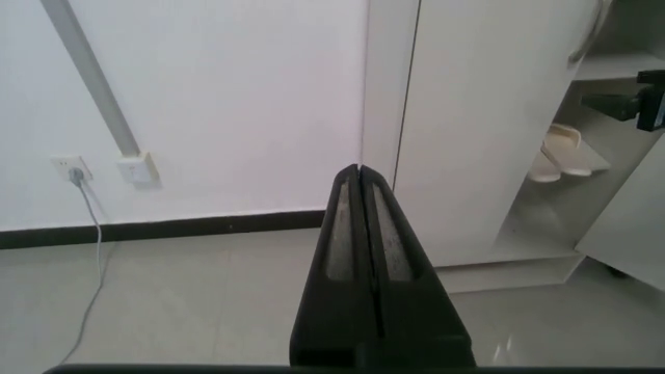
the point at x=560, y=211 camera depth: 29.5 inches
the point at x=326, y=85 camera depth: 26.0 inches
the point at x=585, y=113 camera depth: 25.9 inches
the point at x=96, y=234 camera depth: 33.3 inches
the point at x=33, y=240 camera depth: 33.2 inches
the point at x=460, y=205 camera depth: 22.2 inches
